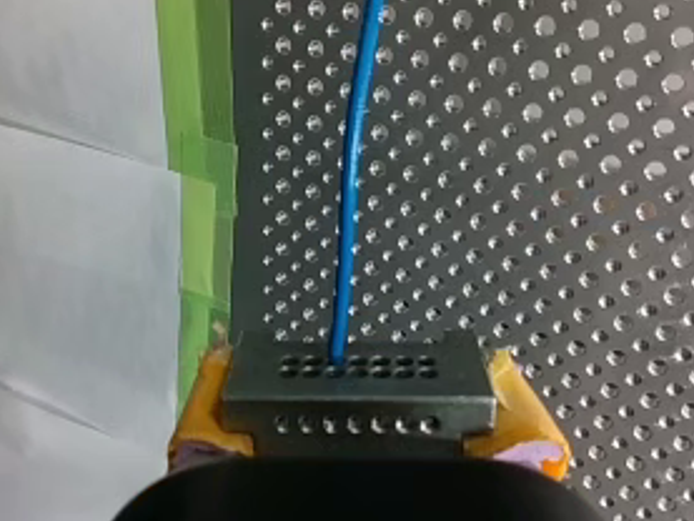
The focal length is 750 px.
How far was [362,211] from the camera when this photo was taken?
43.0 centimetres

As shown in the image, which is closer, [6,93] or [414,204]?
[414,204]

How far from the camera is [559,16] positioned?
13.87 inches

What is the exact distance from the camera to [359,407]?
4.71 inches

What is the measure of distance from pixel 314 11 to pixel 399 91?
63 mm

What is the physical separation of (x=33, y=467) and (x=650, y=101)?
59.3cm

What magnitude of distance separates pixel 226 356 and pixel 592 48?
0.910 feet

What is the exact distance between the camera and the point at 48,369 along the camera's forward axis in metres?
0.628

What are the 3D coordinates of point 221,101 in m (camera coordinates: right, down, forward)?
(-0.074, -0.094, 0.446)

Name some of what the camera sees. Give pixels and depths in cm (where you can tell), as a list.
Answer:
- blue cable (349, 189)
- grey connector (357, 371): 12.8 cm

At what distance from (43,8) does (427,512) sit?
488 millimetres

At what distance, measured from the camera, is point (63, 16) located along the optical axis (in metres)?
0.479

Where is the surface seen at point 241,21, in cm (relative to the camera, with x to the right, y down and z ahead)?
(-5.9, -13.3, 42.3)

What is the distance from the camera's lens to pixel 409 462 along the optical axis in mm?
90

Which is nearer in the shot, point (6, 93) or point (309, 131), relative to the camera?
point (309, 131)

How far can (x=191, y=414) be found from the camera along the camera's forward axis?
125mm

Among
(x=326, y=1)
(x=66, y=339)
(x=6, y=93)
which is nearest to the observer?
(x=326, y=1)

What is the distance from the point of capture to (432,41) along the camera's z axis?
0.381 meters
